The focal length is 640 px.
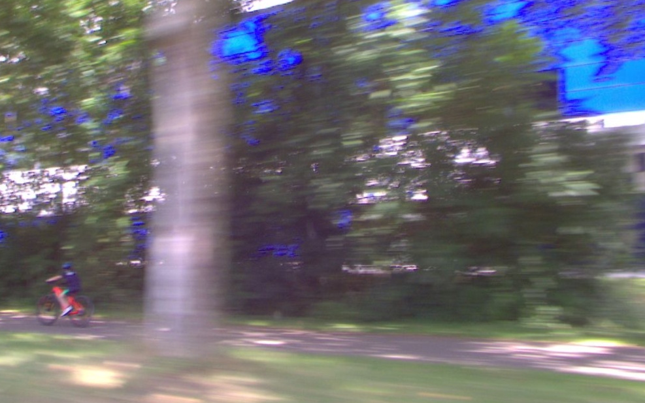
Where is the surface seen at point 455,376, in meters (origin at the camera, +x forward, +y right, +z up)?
(7.98, 1.62, -2.08)

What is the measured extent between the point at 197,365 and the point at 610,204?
11949 millimetres

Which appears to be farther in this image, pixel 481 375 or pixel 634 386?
pixel 481 375

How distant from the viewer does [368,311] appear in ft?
51.3

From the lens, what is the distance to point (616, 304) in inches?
710

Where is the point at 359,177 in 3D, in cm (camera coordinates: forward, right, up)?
(1439, 79, 50)

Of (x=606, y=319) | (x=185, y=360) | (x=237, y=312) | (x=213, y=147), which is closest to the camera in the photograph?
(x=185, y=360)

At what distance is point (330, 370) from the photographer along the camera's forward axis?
7.56m

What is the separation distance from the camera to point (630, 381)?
25.9 feet

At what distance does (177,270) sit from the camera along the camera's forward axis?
244 inches

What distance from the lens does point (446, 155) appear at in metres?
14.3

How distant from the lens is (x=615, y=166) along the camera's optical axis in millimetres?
16480

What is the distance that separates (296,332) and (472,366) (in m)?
5.49

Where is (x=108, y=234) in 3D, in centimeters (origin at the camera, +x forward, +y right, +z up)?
(2004, -689, -102)

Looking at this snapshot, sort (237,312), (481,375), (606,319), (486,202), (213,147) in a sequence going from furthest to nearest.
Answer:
(237,312) > (606,319) > (486,202) > (481,375) > (213,147)

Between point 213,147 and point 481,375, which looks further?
point 481,375

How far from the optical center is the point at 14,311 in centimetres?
1897

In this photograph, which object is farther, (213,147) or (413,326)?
(413,326)

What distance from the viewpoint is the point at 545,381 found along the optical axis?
25.0 ft

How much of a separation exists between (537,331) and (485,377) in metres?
6.65

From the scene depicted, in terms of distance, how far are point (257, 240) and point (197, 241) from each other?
35.0 ft

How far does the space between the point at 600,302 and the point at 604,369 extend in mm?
8883

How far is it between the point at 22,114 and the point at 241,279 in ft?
32.5
